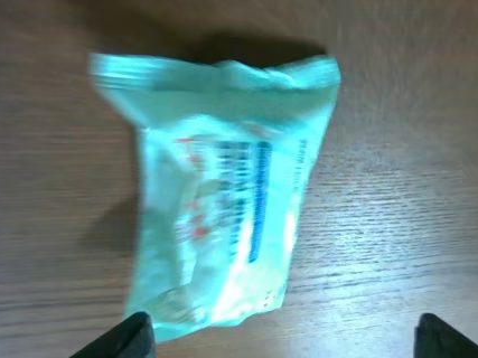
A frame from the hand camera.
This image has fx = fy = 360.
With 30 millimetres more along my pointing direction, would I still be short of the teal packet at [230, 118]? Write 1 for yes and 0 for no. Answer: 1
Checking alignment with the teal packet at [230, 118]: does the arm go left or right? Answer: left
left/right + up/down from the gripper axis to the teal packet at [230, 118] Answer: 18 millimetres to the left, 45 millimetres up
